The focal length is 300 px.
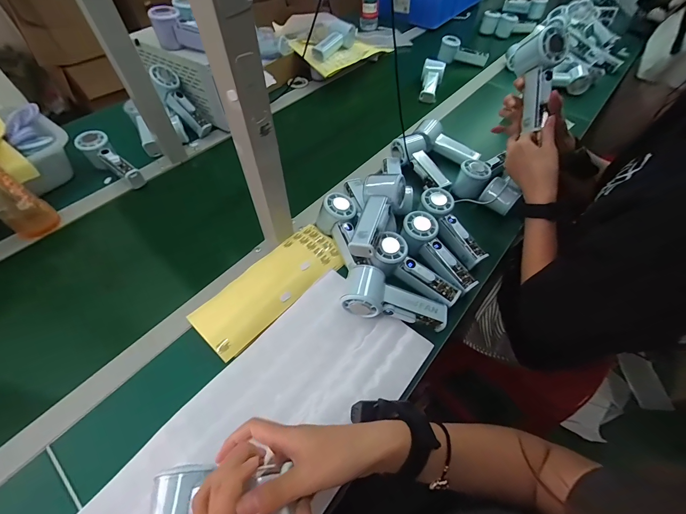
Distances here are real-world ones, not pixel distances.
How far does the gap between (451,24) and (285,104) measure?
0.743 m

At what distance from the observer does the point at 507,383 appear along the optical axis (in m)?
0.740

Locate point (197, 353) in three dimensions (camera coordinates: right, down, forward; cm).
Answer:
(-23.2, 15.4, 47.4)

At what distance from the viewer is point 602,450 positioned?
3.143ft

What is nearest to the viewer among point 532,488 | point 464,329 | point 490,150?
point 532,488

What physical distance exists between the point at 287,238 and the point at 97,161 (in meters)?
0.447

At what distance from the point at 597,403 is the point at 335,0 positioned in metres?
2.681

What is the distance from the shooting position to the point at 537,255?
1.534 ft

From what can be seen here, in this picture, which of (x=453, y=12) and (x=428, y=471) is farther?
(x=453, y=12)

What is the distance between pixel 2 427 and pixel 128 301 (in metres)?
0.428

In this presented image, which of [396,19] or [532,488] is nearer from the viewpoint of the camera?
[532,488]

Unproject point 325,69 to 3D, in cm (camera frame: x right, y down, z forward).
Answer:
(-4.6, -48.6, 77.1)

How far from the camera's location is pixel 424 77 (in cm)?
82.3

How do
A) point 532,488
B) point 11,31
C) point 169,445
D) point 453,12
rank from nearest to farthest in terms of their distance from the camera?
point 532,488, point 169,445, point 453,12, point 11,31

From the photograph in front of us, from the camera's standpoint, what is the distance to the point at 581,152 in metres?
0.541

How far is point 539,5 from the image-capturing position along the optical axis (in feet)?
3.432

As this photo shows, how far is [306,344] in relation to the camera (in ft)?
1.341

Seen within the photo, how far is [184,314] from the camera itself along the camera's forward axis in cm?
43.6

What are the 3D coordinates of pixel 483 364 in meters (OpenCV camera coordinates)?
(0.362, 0.277, 0.767)

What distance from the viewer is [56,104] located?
6.060 feet

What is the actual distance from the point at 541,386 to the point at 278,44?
3.388 ft

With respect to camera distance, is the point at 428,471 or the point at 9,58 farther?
the point at 9,58

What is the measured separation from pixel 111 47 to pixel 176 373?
20.58 inches
